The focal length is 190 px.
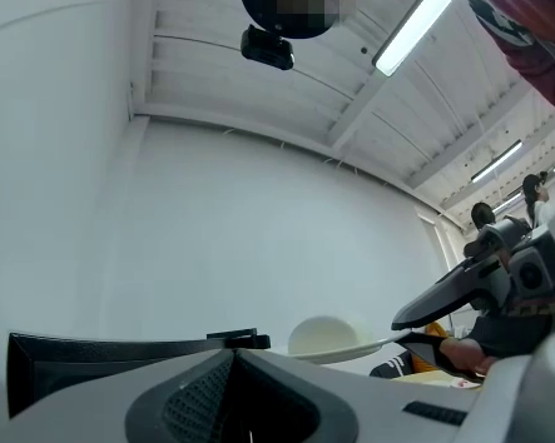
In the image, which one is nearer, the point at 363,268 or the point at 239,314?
the point at 239,314

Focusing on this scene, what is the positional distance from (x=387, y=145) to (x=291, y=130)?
1297mm

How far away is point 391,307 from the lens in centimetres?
161.6

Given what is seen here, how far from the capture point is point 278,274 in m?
1.246

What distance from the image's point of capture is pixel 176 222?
42.99 inches

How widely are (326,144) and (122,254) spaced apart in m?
2.163

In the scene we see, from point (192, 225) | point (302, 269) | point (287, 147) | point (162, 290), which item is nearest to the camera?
point (162, 290)

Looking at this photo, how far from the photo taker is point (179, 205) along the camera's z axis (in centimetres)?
116.0

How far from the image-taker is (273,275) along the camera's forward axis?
48.26 inches

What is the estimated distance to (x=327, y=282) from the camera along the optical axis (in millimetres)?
1405

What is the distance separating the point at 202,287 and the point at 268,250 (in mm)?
522

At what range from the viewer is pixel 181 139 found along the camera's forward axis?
4.845 feet

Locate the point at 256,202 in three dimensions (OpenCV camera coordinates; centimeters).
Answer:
(-16.1, -15.2, 147.1)

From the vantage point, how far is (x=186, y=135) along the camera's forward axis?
1.527 m

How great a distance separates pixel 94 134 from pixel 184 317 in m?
1.062

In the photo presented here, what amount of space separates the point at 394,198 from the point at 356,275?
1676 millimetres

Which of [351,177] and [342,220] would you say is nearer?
[342,220]

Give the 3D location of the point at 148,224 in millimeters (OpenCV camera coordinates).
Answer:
(-783, -7, 994)

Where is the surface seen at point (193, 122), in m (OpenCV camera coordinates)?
(-0.763, -1.007, 1.674)

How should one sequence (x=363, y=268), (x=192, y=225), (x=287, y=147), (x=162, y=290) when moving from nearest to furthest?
(x=162, y=290) < (x=192, y=225) < (x=363, y=268) < (x=287, y=147)

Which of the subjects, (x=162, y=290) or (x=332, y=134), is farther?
(x=332, y=134)

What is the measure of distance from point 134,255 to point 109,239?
0.176 meters

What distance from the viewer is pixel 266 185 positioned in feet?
5.279
